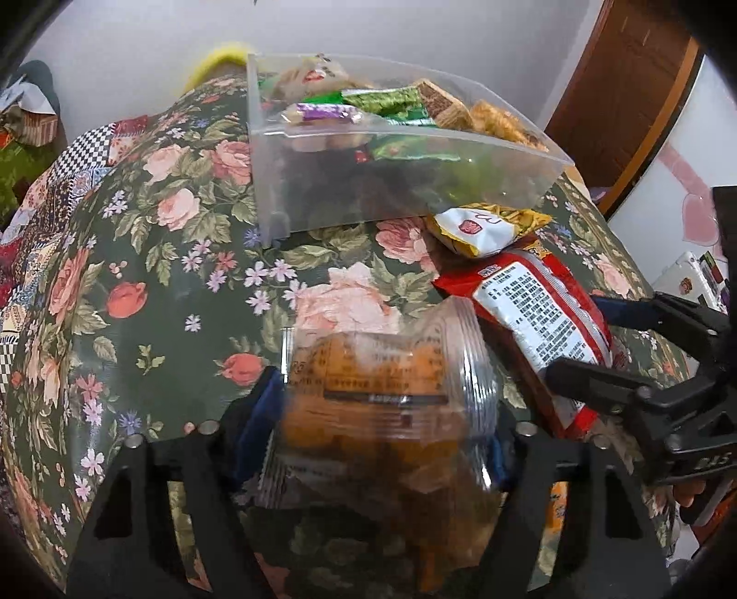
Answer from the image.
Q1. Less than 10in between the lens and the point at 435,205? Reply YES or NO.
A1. YES.

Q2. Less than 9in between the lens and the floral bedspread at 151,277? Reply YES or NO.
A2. YES.

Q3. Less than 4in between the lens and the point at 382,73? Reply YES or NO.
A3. NO.

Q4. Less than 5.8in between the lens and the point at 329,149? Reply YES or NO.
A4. YES.

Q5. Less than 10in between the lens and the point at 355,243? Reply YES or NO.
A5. YES.

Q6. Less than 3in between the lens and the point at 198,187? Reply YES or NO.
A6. NO.

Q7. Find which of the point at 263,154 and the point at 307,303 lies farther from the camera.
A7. Of the two, the point at 263,154 and the point at 307,303, the farther is the point at 307,303.

